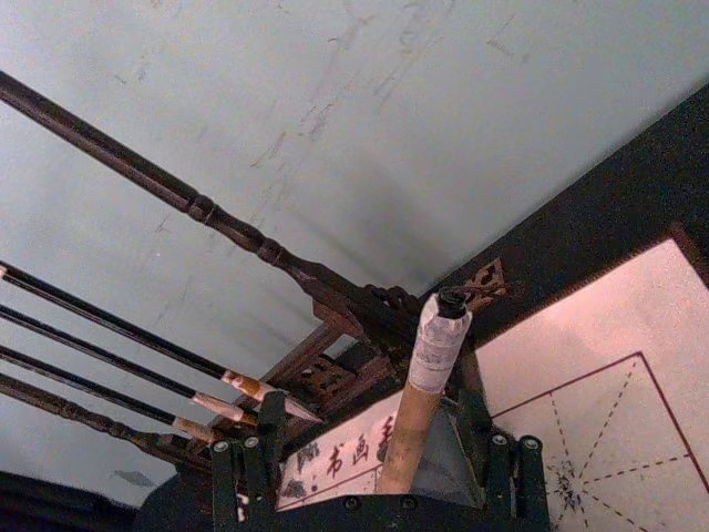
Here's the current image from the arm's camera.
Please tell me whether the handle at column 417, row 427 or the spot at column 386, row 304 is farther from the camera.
The spot at column 386, row 304.
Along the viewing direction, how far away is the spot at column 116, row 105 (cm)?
Approx. 30.1 centimeters.
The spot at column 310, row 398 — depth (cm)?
Approx. 31.4 centimeters.
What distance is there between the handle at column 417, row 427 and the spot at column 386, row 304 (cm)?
Approx. 12.0 centimeters.
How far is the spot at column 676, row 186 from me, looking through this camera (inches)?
Approx. 9.5 inches.
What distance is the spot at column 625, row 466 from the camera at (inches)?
Approx. 7.5 inches.
